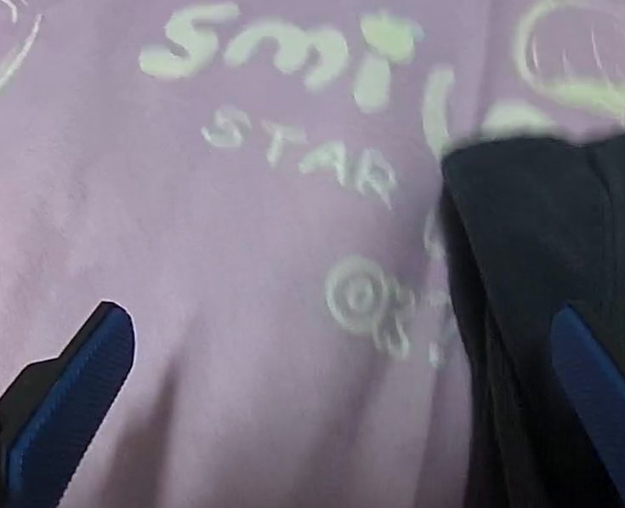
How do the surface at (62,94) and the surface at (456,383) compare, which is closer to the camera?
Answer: The surface at (456,383)
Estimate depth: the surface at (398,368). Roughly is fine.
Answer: 18 cm
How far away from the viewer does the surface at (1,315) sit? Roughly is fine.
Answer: 16 cm
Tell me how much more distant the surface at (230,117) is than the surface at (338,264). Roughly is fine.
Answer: 4 cm
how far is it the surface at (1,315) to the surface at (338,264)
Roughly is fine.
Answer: 12 cm
